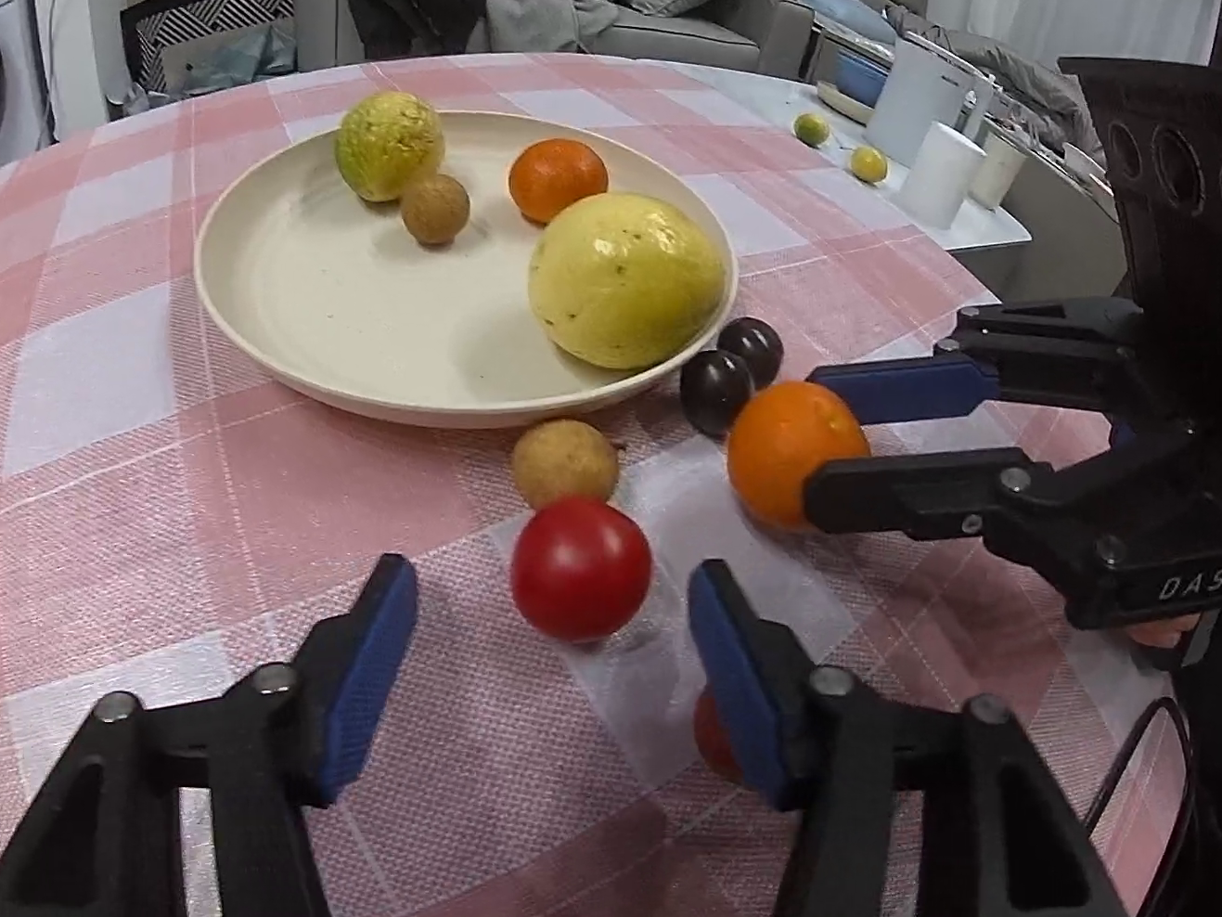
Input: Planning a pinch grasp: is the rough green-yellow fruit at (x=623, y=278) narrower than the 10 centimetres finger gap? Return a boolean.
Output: true
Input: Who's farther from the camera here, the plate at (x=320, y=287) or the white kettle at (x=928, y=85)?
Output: white kettle
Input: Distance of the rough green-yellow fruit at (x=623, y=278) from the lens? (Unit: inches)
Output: 6.6
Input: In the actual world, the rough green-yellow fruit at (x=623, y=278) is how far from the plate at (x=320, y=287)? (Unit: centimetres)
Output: 13.1
